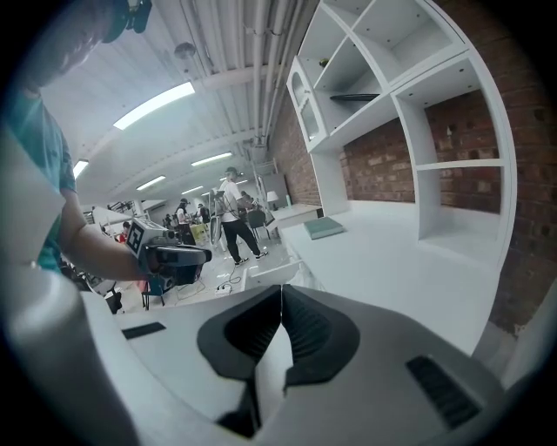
**Question:** Could you estimate how far pixel (243, 104) is from the camera (m)?
**Answer:** 1.97

**Question:** Of pixel (204, 273) and pixel (199, 178), which is a longer way from the camera?
**Answer:** pixel (199, 178)

**Question:** I want to know how far pixel (371, 279) is from the camera. [m]
**Answer:** 0.29

**Question:** Tell me the distance from the camera to pixel (249, 253). [m]
**Answer:** 2.64

